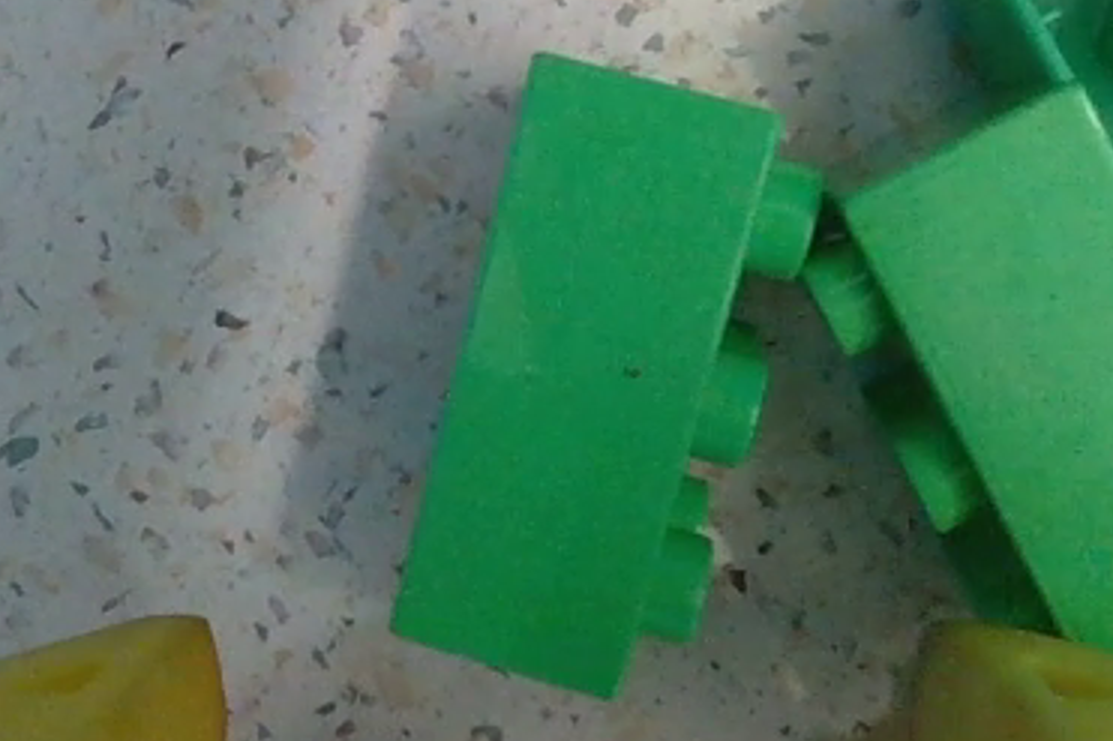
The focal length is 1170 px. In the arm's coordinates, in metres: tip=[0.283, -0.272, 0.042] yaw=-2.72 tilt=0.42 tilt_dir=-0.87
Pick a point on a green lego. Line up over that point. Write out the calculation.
Green lego: pixel (610, 370)
Going straight down, the gripper lands at: (561, 685)
Gap right in the image ≈ 0.004 m
Gap up in the image ≈ 0.026 m
Image right, in the arm's axes = (cos(yaw), sin(yaw)) = (cos(-2.72), sin(-2.72)) = (-0.912, -0.409)
Image up, in the arm's axes = (-sin(yaw), cos(yaw)) = (0.409, -0.912)
Move = gap right × image right + gap up × image up = 0.004 × (-0.912, -0.409) + 0.026 × (0.409, -0.912) = (0.007, -0.025) m
Goal = tip + move = (0.283, -0.272) + (0.007, -0.025) = (0.290, -0.297) m
Length of the move = √(0.007² + (-0.025)²) = 0.026 m
Lined up before the move (within 0.02 m)? 0.026 ≥ 0.02, so no
